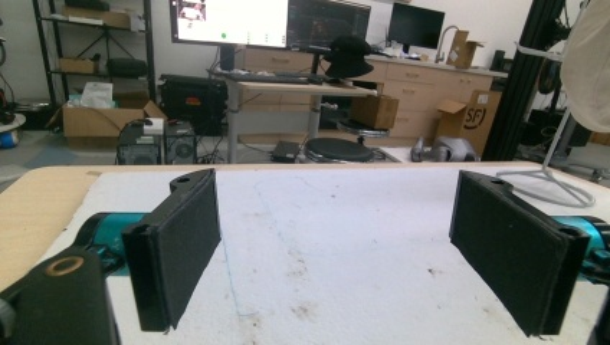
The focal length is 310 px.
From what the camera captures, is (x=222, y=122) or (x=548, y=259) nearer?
(x=548, y=259)

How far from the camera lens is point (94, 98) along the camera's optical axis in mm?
2189

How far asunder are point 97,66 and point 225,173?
275.2 centimetres

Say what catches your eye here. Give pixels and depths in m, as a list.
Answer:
- stand (550, 176): 0.559 m

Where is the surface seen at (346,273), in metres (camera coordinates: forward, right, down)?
(0.258, 0.033, 0.084)

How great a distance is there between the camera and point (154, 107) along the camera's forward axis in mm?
2511

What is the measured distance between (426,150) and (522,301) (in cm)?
270.6

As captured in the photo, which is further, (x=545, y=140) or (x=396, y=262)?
(x=545, y=140)

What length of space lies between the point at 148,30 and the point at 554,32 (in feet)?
8.722

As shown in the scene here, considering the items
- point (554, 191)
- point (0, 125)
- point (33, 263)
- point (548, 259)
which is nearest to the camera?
point (548, 259)

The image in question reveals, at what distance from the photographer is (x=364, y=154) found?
1.364 meters

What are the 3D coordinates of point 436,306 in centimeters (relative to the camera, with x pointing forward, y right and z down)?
(23.3, 9.8, 10.1)

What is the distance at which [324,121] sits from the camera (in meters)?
2.690

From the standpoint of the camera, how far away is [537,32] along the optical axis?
123.8cm

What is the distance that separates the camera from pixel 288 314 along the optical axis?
211 millimetres

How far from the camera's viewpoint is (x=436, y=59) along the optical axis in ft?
11.181

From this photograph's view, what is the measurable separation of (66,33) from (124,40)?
42.0 centimetres

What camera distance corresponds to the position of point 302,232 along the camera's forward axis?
31.0 centimetres
